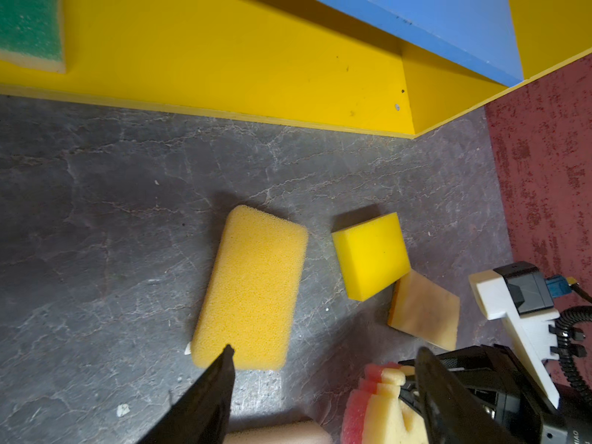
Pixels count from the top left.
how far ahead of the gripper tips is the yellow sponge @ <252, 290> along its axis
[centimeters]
The yellow sponge @ <252, 290>: 9.2 cm.
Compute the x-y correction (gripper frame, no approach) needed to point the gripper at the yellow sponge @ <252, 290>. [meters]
Shift 0.055 m to the left and 0.046 m down.
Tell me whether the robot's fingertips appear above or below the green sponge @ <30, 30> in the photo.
In the photo, the robot's fingertips are below the green sponge @ <30, 30>.
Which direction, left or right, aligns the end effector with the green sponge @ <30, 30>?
Confirmed: left.
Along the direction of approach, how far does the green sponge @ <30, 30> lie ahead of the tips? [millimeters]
112 mm more.
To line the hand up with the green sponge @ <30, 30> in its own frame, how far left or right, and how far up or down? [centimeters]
In gripper coordinates, pointing the fingers straight at the green sponge @ <30, 30> calls for a shift of 16.4 cm to the left and 11.4 cm up.
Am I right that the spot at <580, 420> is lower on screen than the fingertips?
Yes.
